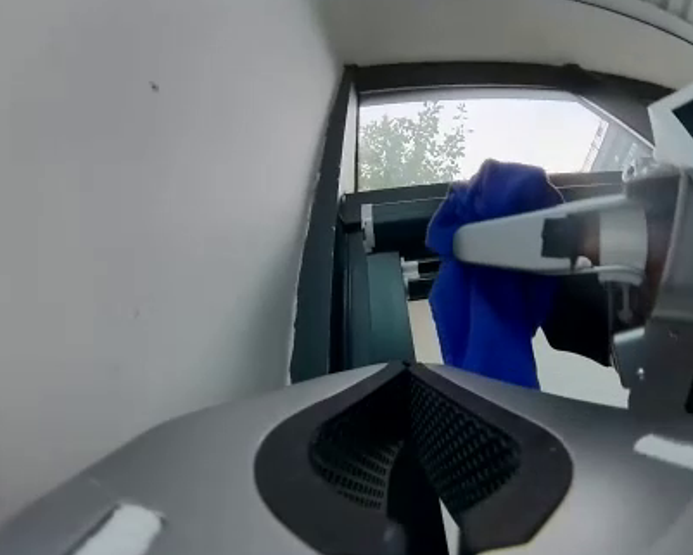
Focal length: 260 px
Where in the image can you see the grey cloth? No grey cloth in view, so I can't say.
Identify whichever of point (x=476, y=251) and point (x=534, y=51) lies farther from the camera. Point (x=534, y=51).
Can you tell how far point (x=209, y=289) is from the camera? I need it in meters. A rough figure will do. 0.13 m.
